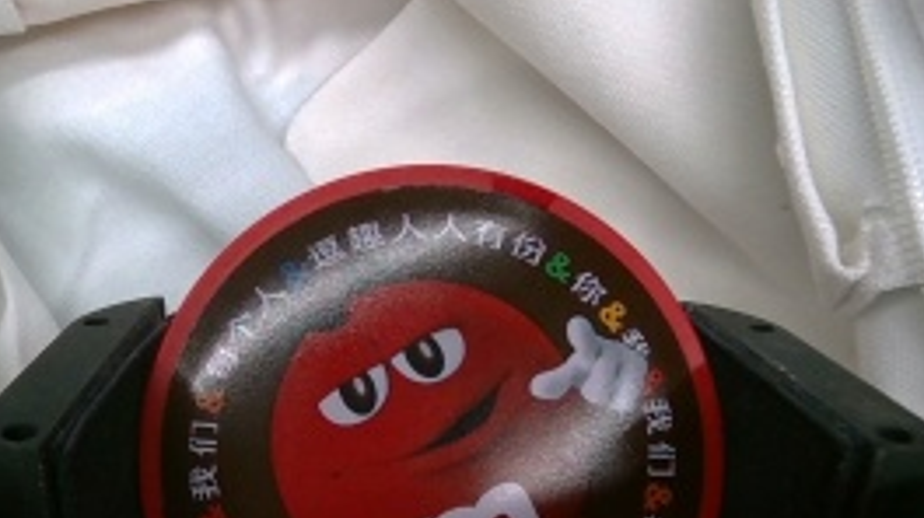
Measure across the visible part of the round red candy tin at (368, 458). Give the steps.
Real size ≈ 6.4 cm
Endpoints: (145, 458), (719, 458)
Apparent size = 719 - 145 = 574 px
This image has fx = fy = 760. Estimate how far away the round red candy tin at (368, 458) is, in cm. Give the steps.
Distance = focal length × real size / apparent size = 760 × 6.4 / 574 = 8.5 cm
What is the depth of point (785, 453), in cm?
8.0
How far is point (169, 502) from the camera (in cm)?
8.4
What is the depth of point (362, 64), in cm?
18.4
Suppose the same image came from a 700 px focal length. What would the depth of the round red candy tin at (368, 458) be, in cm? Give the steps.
Distance = focal length × real size / apparent size = 700 × 6.4 / 574 = 7.8 cm
